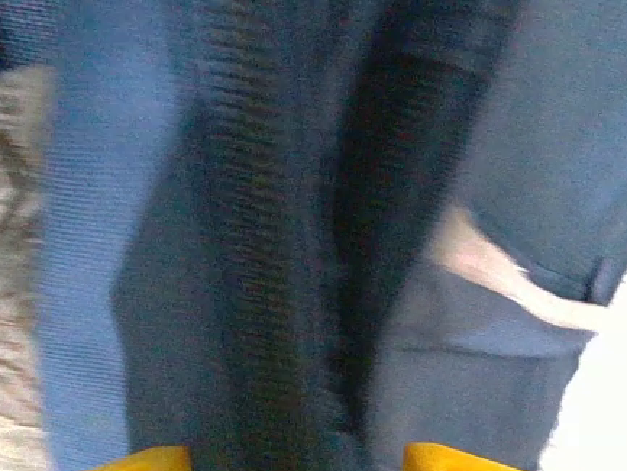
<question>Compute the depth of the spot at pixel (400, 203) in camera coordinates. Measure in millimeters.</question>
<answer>99</answer>
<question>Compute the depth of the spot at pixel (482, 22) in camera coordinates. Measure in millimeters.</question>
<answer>94</answer>
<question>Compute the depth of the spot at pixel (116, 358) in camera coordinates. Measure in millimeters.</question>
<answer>97</answer>
